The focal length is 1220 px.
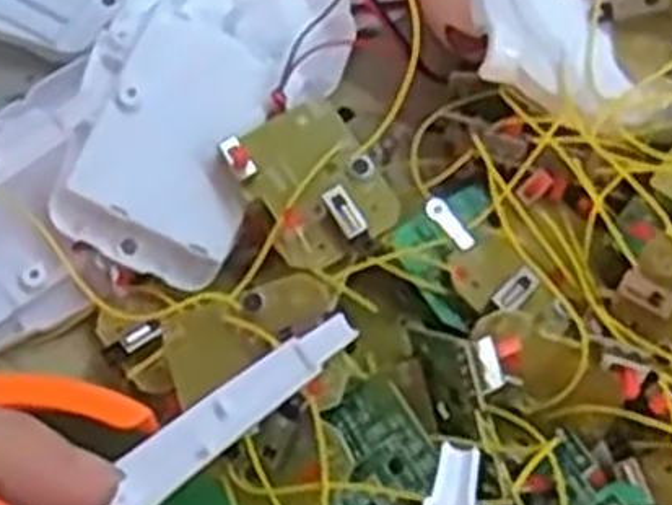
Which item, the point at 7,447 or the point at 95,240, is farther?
the point at 95,240

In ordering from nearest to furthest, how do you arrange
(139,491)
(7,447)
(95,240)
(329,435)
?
(7,447) < (139,491) < (329,435) < (95,240)

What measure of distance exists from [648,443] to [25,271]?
0.169m

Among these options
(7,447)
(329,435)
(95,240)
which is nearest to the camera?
(7,447)

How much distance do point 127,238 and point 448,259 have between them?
0.282ft

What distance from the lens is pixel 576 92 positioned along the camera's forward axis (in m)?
0.307

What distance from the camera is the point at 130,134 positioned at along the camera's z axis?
1.045 feet

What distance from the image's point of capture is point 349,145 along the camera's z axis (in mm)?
326

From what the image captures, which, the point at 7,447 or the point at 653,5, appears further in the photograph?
the point at 653,5

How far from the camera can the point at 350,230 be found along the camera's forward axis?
0.313 m

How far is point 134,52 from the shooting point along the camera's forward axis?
324 mm

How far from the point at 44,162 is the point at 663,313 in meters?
0.160

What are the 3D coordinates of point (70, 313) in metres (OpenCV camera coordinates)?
(-0.073, 0.017, 0.340)

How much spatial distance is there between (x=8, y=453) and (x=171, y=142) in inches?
5.88

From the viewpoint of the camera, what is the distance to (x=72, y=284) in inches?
13.26

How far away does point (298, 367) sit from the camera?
26.1cm

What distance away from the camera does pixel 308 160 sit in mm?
324

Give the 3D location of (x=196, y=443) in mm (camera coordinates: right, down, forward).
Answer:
(-29, 39, 256)

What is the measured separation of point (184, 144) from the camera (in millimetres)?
322

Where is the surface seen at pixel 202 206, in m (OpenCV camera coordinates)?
(-0.035, -0.012, 0.325)

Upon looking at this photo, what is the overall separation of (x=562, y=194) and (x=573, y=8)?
5.0 centimetres

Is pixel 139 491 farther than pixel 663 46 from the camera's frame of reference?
No
